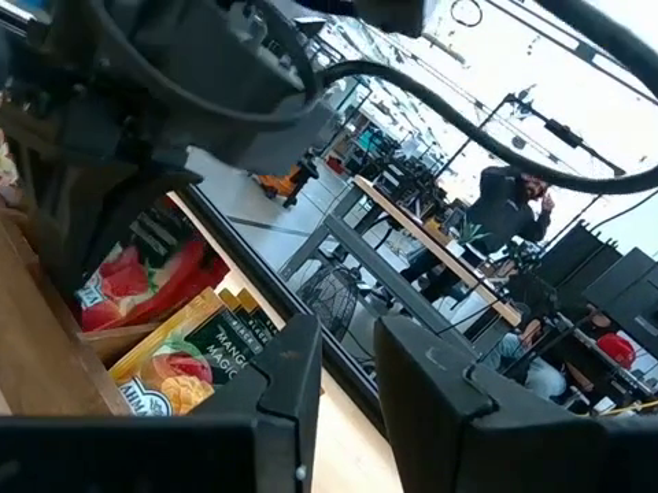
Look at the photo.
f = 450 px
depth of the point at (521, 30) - 3610 mm
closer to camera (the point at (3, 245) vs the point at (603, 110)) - the point at (3, 245)
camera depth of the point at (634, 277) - 2421 mm
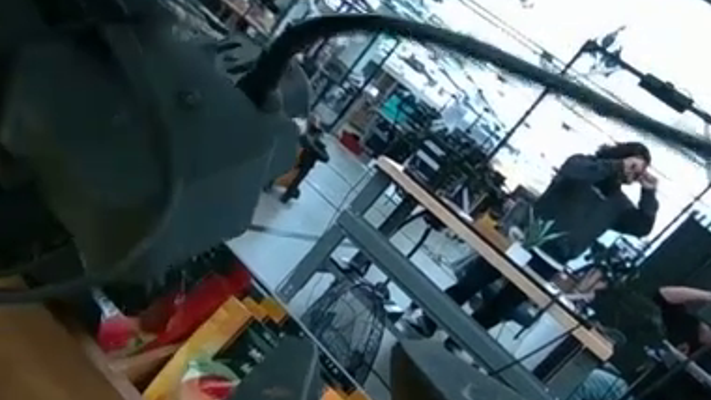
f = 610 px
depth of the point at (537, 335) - 2685 mm
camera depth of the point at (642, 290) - 2764 mm
